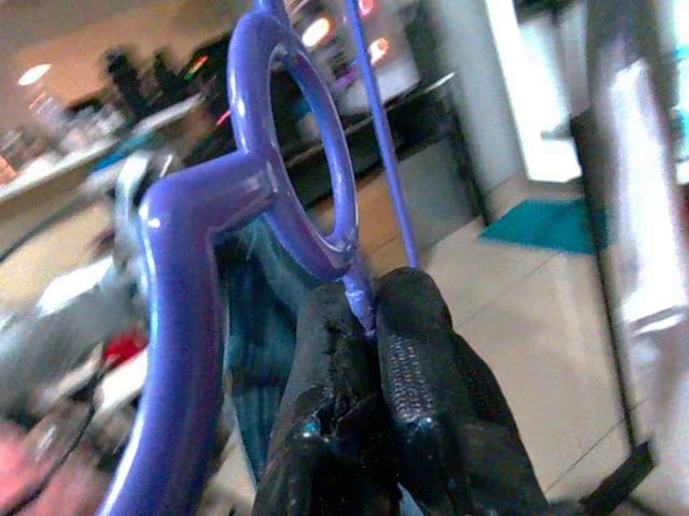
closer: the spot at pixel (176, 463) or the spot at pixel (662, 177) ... spot at pixel (176, 463)
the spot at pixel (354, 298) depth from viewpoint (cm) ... 8.0
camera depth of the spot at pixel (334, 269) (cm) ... 7.2
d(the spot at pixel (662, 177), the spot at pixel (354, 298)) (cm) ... 44.8
